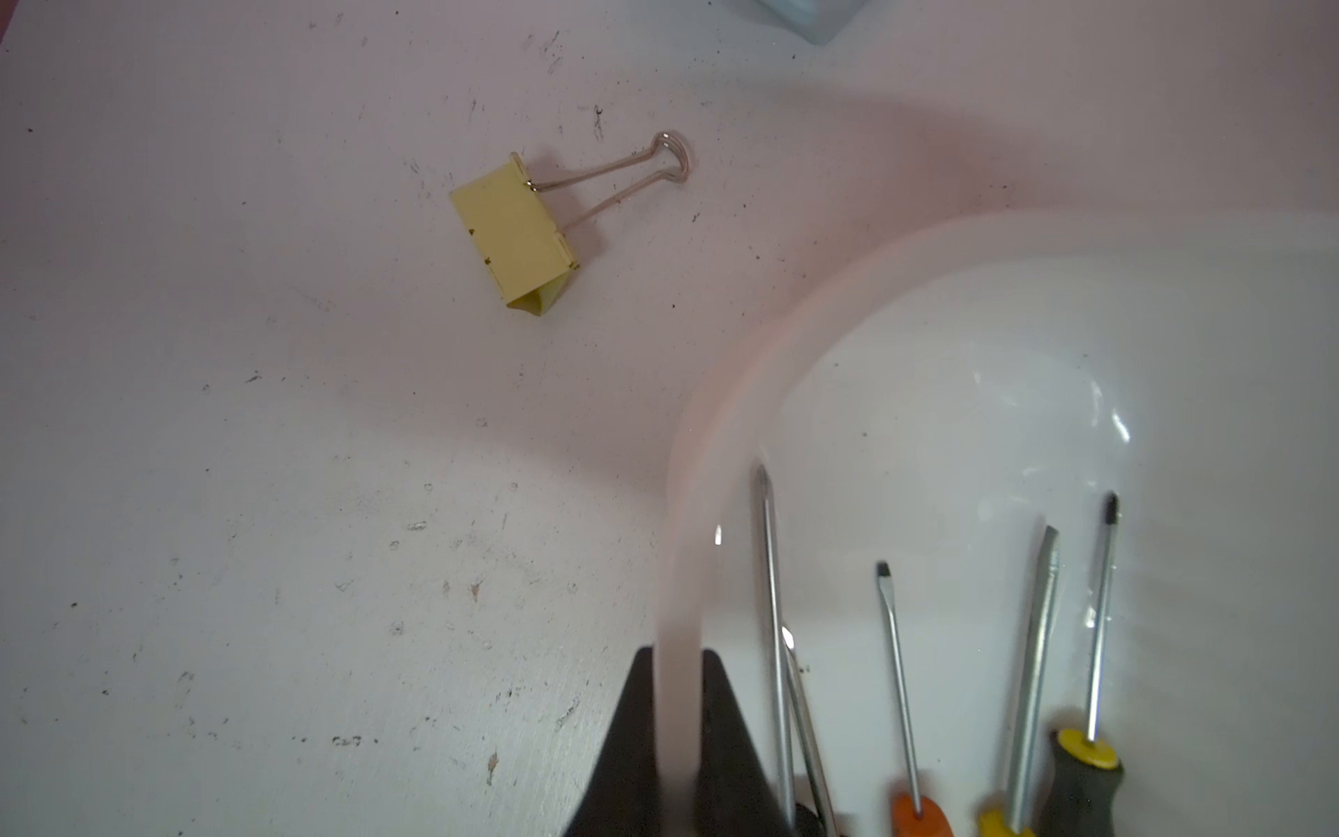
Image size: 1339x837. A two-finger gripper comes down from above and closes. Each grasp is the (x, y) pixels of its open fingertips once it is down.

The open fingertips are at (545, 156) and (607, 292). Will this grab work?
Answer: Yes

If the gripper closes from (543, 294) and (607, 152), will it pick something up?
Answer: No

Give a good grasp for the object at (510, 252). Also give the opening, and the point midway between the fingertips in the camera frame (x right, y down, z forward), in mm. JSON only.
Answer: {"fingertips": [[522, 336], [580, 169]], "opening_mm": 73, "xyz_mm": [-51, -64, 201]}

